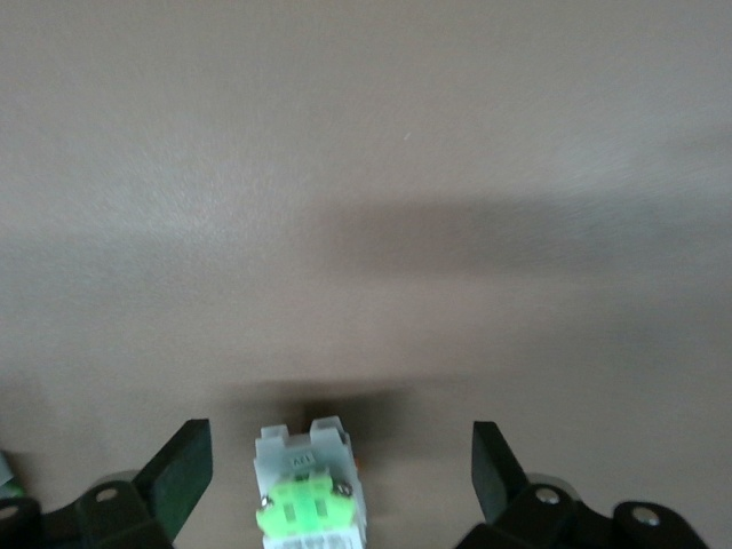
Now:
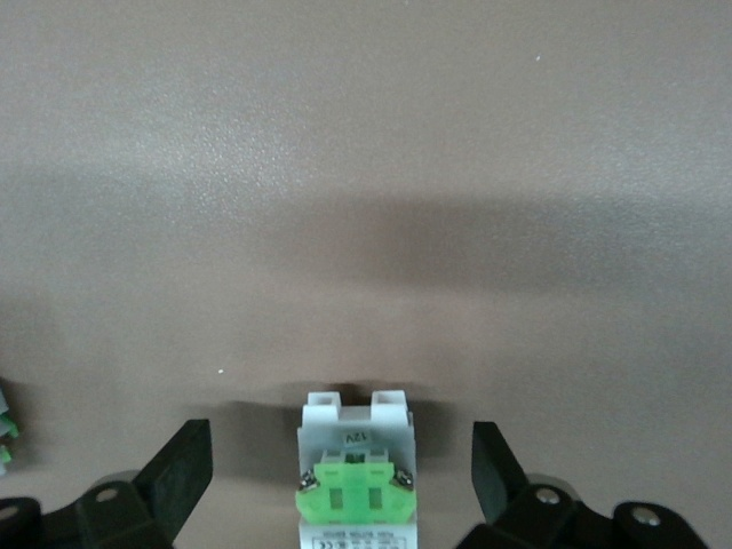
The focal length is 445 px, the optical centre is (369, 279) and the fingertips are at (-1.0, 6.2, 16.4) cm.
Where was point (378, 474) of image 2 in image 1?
[320, 488]
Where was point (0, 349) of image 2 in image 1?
[2, 426]
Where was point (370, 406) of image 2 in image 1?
[309, 433]
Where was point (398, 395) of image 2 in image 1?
[333, 420]
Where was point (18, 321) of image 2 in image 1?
[14, 401]
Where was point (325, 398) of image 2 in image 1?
[273, 431]
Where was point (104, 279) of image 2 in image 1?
[84, 355]
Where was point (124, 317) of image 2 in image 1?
[103, 384]
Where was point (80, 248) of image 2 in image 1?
[61, 333]
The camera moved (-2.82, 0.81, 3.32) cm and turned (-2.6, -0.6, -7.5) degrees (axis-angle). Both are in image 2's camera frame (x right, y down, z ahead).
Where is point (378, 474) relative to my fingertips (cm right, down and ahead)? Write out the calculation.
Match in image 1: (320, 488)
Lens distortion: small
Corrected for the turn = (320, 488) rotated by (2.6, 0.6, 7.5) degrees = (301, 456)
Disparity in x = 301 - 378 = -77 px
Pixels from centre = 301 - 369 = -68 px
Depth = (focal length * move right - pixels from centre * move ahead) / disparity = (445 * (-2.82) - (-68) * 3.32) / (-77) = (-1254.9 - (-225.76)) / (-77) = -1029.14 / (-77) = 13.4 cm
Right of the camera = (x - centre x) * depth / focal length = (378 - 369) * 13.4 / 445 = 0.3 cm
Down from the camera = (y - centre y) * depth / focal length = (474 - 279) * 13.4 / 445 = 5.9 cm
From the fingertips = (right, down, depth) - fingertips = (0.3, 5.9, 13.4) - (-1.0, 6.2, 16.4) = (1.3, -0.3, -3.0) cm
Between the fingers? maybe
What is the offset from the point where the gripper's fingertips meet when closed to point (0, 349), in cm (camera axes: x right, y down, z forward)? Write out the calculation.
Match in image 1: (2, 426)
Lens distortion: small
Corrected for the turn = (2, 426) rotated by (2.6, 0.6, 7.5) degrees = (-1, 355)
Disparity in y = 355 - 349 = 6 px, too small to triangulate
Depth: about 15.7 cm
Right of the camera: about -13.2 cm
Down from the camera: about 2.5 cm
From the fingertips = (right, down, depth) - fingertips = (-13.2, 2.5, 15.7) - (-1.0, 6.2, 16.4) = (-12.2, -3.7, -0.7) cm
Between the fingers? no
